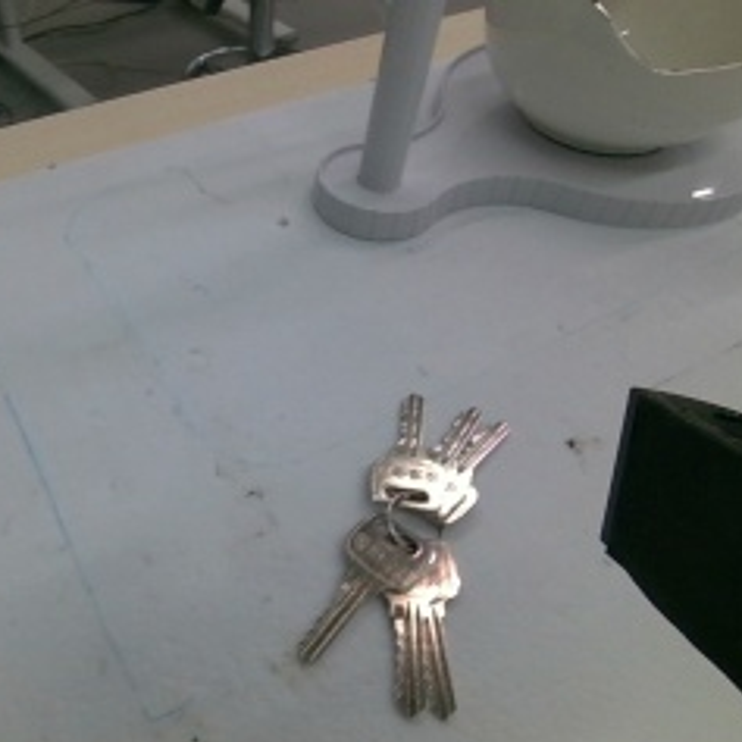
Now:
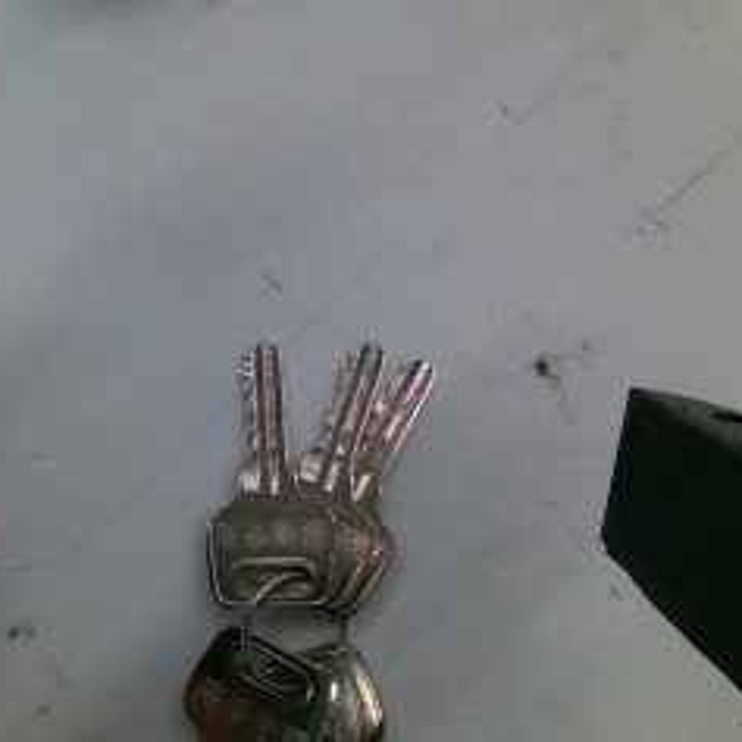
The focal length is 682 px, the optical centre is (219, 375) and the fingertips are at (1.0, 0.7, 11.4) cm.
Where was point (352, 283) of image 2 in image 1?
[466, 382]
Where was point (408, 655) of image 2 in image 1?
[478, 561]
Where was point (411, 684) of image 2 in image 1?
[478, 576]
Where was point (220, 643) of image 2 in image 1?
[370, 520]
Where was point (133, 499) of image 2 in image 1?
[331, 447]
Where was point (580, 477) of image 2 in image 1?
[589, 501]
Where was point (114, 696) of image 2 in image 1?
[302, 538]
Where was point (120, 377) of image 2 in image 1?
[333, 393]
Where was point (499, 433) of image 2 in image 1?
[543, 468]
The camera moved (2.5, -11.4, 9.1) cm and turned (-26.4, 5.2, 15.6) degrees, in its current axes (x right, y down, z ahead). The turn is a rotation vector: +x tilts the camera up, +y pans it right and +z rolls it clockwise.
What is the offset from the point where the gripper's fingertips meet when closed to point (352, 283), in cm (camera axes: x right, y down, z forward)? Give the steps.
Match in image 1: (466, 382)
Lens distortion: small
Corrected for the turn = (466, 382) rotated by (26.4, -5.2, -15.6) degrees = (371, -15)
Disparity in y = -15 - 283 = -298 px
Pixels from centre = -15 - 375 = -390 px
Depth = (focal length * move down - pixels from centre * move ahead) / disparity = (682 * (-11.4) - (-390) * 9.1) / (-298) = (-7774.8 - (-3549)) / (-298) = -4225.8 / (-298) = 14.2 cm
Right of the camera = (x - centre x) * depth / focal length = (352 - 219) * 14.2 / 682 = 2.8 cm
Down from the camera = (y - centre y) * depth / focal length = (283 - 375) * 14.2 / 682 = -1.9 cm
From the fingertips = (right, down, depth) - fingertips = (2.8, -1.9, 14.2) - (1.0, 0.7, 11.4) = (1.8, -2.6, 2.8) cm
Is that point where the fingertips would close? no
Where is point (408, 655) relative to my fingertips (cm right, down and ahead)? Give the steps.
Match in image 1: (478, 561)
Lens distortion: small
Corrected for the turn = (478, 561) rotated by (26.4, -5.2, -15.6) degrees = (407, 177)
Disparity in y = 177 - 655 = -478 px
Pixels from centre = 177 - 375 = -198 px
Depth = (focal length * move down - pixels from centre * move ahead) / disparity = (682 * (-11.4) - (-198) * 9.1) / (-478) = (-7774.8 - (-1801.8)) / (-478) = -5973 / (-478) = 12.5 cm
Right of the camera = (x - centre x) * depth / focal length = (408 - 219) * 12.5 / 682 = 3.5 cm
Down from the camera = (y - centre y) * depth / focal length = (655 - 375) * 12.5 / 682 = 5.1 cm
From the fingertips = (right, down, depth) - fingertips = (3.5, 5.1, 12.5) - (1.0, 0.7, 11.4) = (2.5, 4.4, 1.1) cm
Is that point where the fingertips would close? no
